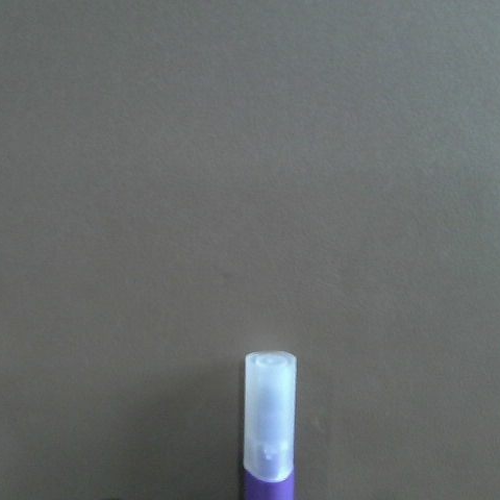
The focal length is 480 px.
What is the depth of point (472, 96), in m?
0.146
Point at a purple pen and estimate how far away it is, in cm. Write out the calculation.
Position in the image: (270, 369)
Endpoints: (244, 425), (294, 426)
Size in pixels = √((294 - 244)² + (426 - 425)²) = 50 px
Actual size ≈ 1.5 cm
Depth = focal length × actual size / size in pixels = 480 × 1.5 / 50 = 14.4 cm
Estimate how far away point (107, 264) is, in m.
0.150
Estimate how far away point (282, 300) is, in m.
0.152
